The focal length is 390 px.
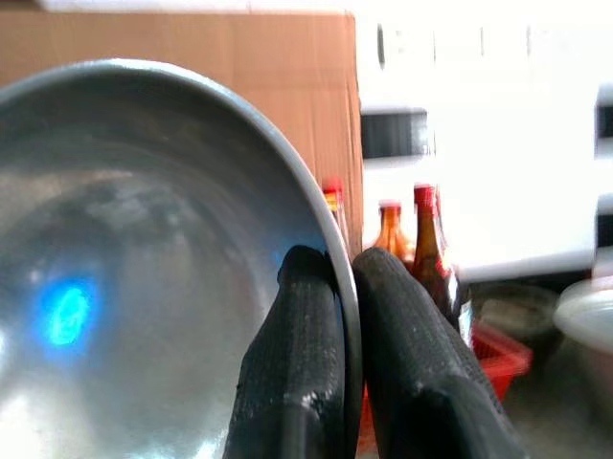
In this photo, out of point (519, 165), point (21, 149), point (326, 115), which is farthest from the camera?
point (519, 165)

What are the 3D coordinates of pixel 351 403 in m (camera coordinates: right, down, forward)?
(0.008, 0.032, 0.069)

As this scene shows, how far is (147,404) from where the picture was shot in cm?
11.6

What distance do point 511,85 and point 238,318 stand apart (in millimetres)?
710

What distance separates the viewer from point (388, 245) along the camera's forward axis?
477mm

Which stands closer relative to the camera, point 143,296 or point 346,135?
point 143,296

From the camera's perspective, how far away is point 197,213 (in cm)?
11.8

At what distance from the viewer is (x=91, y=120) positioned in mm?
108

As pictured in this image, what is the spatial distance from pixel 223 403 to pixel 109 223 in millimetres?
65

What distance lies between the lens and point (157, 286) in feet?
0.394

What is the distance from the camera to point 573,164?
69.1 centimetres

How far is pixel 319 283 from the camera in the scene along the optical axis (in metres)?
0.074

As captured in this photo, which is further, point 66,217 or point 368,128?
point 368,128

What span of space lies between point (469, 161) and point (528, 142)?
11.3 centimetres

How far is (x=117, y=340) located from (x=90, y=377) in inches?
0.53

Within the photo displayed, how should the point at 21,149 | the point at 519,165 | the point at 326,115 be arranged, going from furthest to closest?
the point at 519,165 > the point at 326,115 > the point at 21,149

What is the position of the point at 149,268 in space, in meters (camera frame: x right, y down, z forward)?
(-0.048, 0.014, 0.121)

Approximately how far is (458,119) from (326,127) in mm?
247

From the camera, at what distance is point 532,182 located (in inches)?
27.01

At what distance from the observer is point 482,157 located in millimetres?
669

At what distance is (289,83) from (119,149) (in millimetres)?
457

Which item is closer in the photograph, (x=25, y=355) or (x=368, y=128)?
(x=25, y=355)

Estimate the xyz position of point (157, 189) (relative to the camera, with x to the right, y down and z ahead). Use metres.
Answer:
(-0.045, -0.010, 0.119)
